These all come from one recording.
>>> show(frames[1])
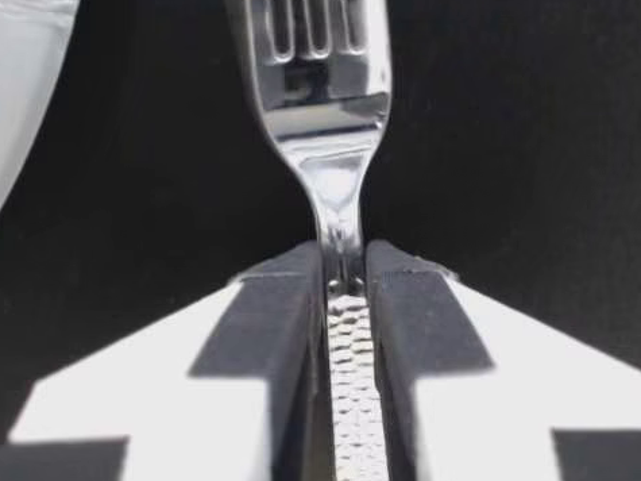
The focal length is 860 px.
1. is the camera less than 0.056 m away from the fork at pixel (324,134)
Nope
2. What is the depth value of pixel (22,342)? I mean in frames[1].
0.166 m
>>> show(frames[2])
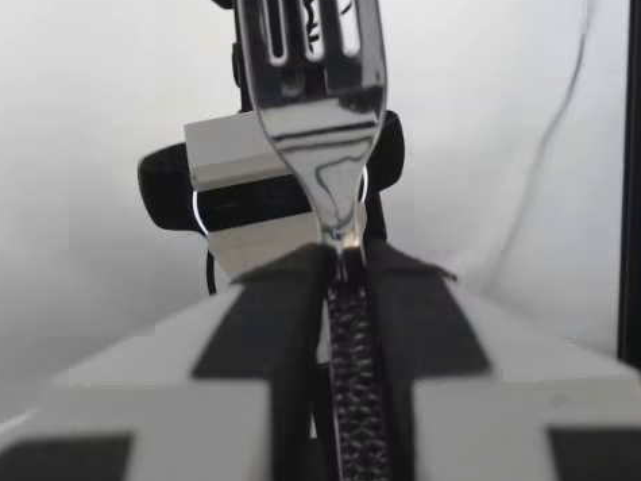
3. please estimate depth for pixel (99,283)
0.810 m
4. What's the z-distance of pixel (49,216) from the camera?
0.767 m
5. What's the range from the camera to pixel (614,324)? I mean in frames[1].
0.166 m
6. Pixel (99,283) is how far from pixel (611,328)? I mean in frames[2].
0.492 m
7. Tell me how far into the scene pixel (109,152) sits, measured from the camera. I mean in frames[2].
0.758 m
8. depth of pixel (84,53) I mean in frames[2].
0.716 m
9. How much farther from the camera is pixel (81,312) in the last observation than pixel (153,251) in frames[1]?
0.655 m
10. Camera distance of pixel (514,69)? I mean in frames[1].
0.150 m
